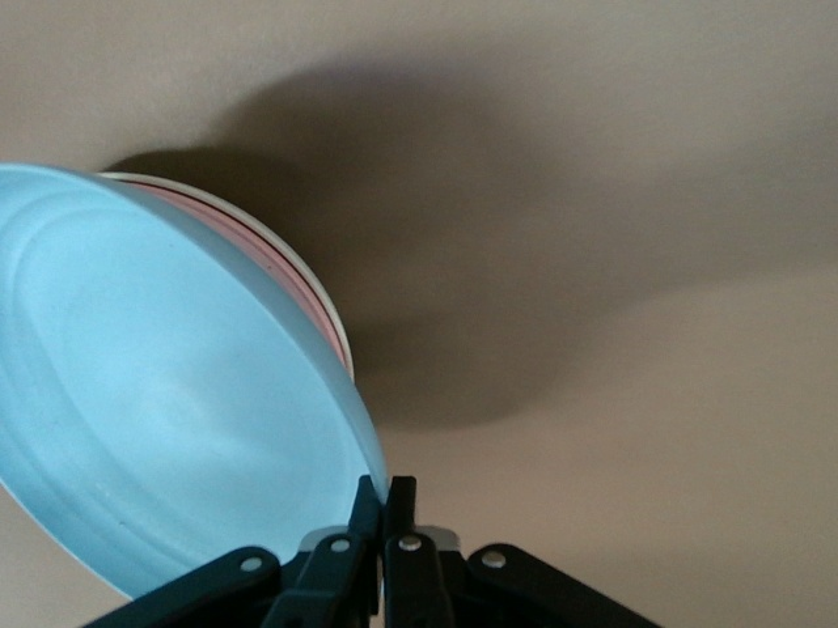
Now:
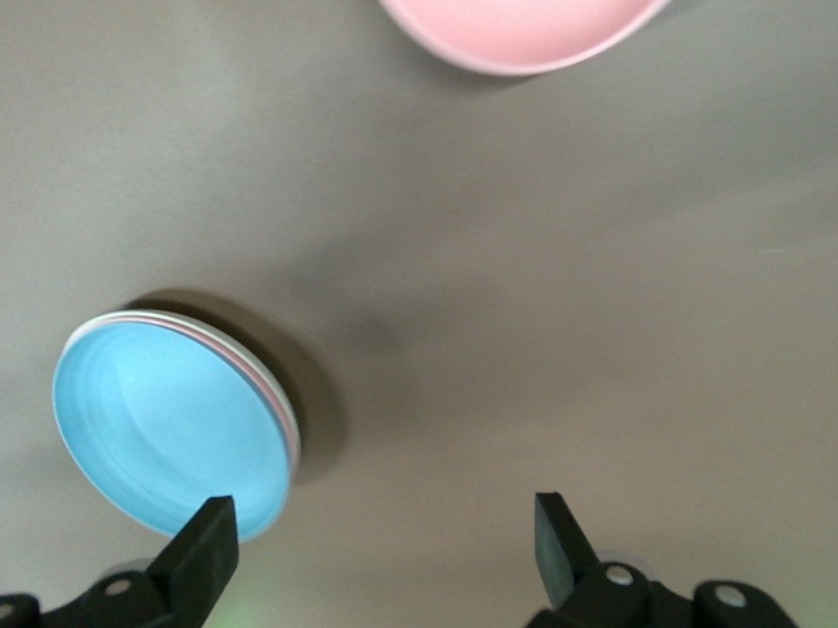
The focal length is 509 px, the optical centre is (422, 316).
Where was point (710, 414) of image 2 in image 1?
out of view
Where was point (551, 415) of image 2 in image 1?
[733, 345]
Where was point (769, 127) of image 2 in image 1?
out of view
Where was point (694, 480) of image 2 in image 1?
out of view
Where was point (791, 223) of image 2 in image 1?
out of view
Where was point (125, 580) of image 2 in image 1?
on the gripper
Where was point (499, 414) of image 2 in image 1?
[653, 344]
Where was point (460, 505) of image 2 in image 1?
[564, 477]
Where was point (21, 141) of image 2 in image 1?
out of view
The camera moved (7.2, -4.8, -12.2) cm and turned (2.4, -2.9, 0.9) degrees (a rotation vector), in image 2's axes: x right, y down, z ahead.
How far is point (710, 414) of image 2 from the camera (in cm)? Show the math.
In image 1: out of view, so can't triangulate
Depth: about 33.3 cm
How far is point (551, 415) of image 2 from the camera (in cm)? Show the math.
In image 1: (733, 345)
Lens distortion: small
With the camera's turn undone = (733, 345) rotated by (-2.4, 2.9, -0.9) degrees = (771, 363)
Shift in x = 771 - 551 = 220 px
Pixels from centre = 771 - 422 = 349 px
Depth = (focal length * move right - pixels from centre * move ahead) / shift = (509 * 7.2 - 349 * (-12.2)) / 220 = (3664.8 - (-4257.8)) / 220 = 7922.6 / 220 = 36.0 cm
